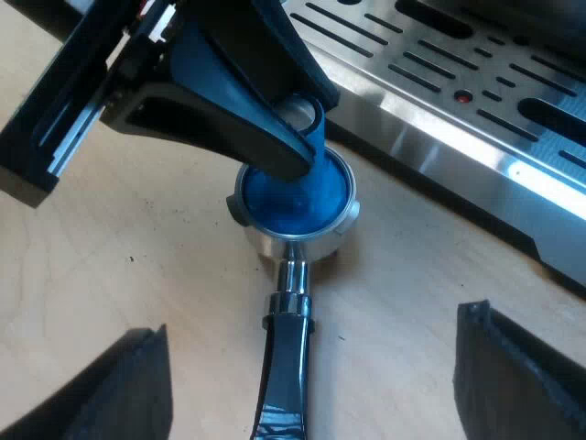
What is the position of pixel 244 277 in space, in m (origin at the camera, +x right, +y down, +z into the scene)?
(-0.032, 0.027, 0.320)

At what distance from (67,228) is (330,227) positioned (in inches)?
6.77

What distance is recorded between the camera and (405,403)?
27.8 centimetres

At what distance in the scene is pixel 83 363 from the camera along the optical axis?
0.292 meters

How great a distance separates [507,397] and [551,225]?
0.223 m

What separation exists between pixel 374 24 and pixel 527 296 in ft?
0.633

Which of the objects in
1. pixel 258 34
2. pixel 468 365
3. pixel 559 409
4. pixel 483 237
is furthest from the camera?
pixel 483 237

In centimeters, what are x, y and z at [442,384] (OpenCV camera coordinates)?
(7.1, 7.8, 28.4)

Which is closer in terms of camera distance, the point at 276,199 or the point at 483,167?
the point at 276,199

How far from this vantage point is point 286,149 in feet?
0.725

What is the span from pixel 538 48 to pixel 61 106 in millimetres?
291

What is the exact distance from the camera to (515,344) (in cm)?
9.3

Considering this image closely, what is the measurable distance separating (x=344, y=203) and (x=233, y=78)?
0.306 feet

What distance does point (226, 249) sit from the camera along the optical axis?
331mm

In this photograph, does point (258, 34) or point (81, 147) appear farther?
point (81, 147)

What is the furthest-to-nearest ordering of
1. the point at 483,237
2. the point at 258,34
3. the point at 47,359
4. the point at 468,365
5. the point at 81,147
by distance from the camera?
the point at 81,147
the point at 483,237
the point at 47,359
the point at 258,34
the point at 468,365

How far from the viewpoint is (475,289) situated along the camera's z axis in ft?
1.033

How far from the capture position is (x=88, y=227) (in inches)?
13.44

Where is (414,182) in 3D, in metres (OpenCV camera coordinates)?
(0.073, -0.030, 0.360)

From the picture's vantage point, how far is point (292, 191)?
257mm

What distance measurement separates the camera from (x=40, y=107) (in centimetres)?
16.6

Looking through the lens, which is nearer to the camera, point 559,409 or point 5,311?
point 559,409

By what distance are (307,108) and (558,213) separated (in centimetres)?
14.4
